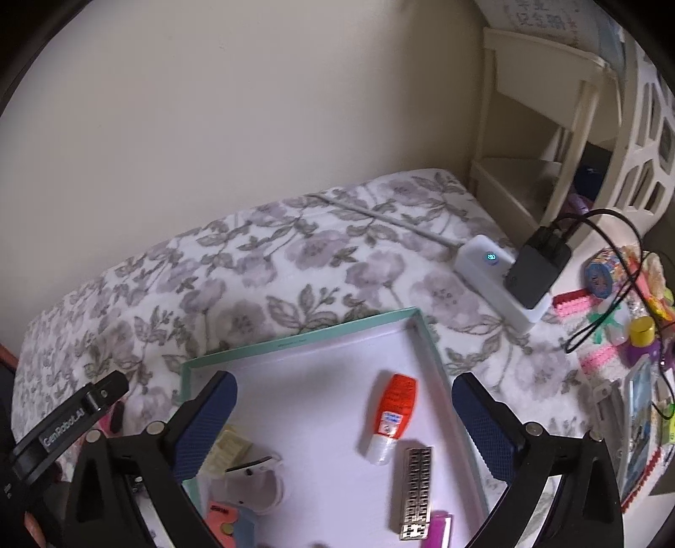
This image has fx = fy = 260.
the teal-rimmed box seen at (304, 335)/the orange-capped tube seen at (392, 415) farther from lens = The teal-rimmed box
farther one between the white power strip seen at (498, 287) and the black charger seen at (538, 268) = The white power strip
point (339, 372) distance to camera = 22.5 centimeters
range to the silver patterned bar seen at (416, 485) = 15.0 centimeters
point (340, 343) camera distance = 23.8 centimeters
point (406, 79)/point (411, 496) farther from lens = Point (406, 79)
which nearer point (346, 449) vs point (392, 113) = Point (346, 449)
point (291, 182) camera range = 38.1 centimeters
